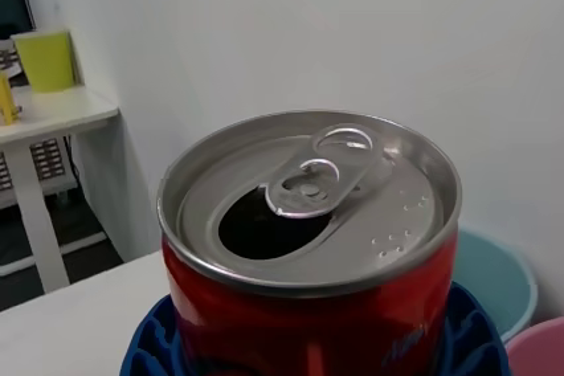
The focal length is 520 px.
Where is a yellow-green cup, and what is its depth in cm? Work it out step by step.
Pixel: (47, 58)
Endpoints: (40, 34), (53, 92)
Span in pixels = sqrt((53 - 40)^2 + (92 - 34)^2) = 59 px
Real span ≈ 22.1 cm
Distance from the camera = focal length * real span / span in pixels = 520 * 22.1 / 59 = 194.8 cm
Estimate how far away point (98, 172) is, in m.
1.926
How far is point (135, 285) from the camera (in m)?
0.840
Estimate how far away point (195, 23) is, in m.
0.837
